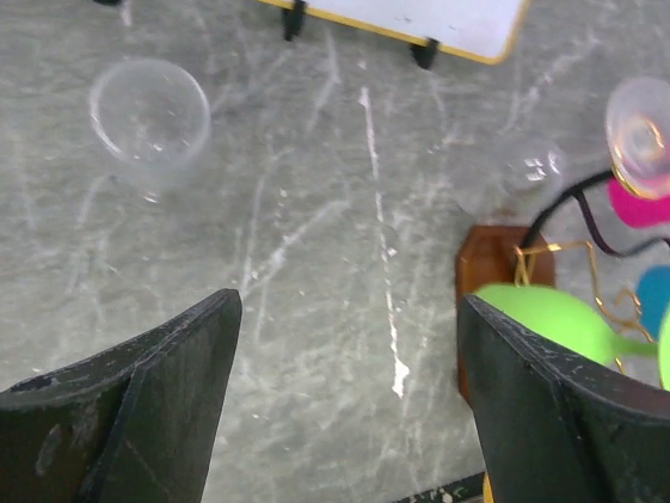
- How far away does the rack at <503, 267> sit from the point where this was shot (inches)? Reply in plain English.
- From where the picture was taken, the rack at <503, 267> is about 20.3 inches away.
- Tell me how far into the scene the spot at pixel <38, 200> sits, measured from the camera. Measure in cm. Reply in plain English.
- The spot at pixel <38, 200> lies at roughly 38.5 centimetres from the camera.
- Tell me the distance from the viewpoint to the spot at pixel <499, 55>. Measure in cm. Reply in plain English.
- The range from the camera to the spot at pixel <499, 55> is 51.5 centimetres.
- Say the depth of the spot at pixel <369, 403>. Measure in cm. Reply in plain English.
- From the lens, the spot at pixel <369, 403> is about 47.4 centimetres away.
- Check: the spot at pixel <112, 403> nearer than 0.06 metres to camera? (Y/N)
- N
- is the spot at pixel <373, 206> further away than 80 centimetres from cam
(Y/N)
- N
